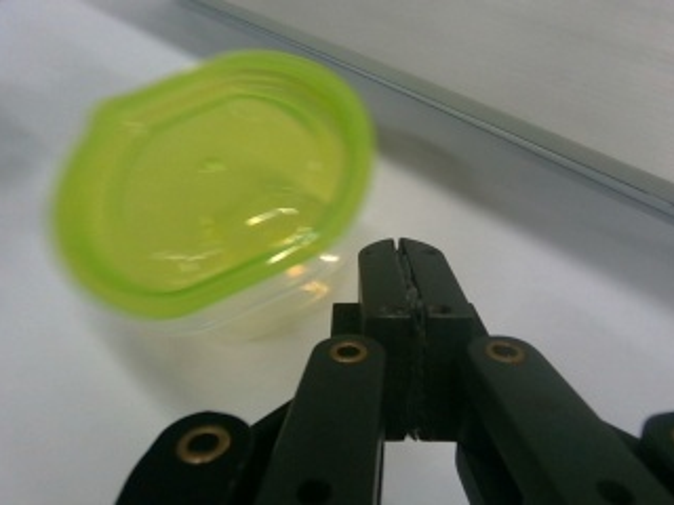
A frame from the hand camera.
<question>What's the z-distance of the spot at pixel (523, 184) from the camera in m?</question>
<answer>It's roughly 0.195 m from the lens.</answer>
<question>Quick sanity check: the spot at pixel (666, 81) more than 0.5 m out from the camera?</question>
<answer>no</answer>
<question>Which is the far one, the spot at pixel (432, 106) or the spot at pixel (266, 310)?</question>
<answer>the spot at pixel (432, 106)</answer>
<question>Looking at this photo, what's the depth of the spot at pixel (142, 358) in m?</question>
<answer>Maybe 0.186 m.</answer>
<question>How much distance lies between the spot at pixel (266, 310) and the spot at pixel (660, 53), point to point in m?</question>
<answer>Somewhere around 0.211 m.</answer>
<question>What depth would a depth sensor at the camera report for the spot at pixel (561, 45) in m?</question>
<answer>Estimated at 0.216 m.</answer>
